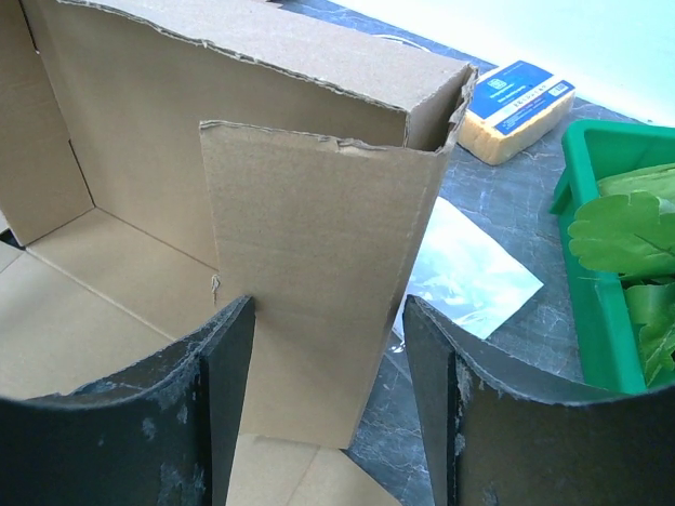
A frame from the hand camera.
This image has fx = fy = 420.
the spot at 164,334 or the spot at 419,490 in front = spot at 419,490
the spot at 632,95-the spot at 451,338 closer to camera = spot at 451,338
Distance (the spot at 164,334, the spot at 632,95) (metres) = 0.483
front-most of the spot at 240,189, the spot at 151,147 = spot at 240,189
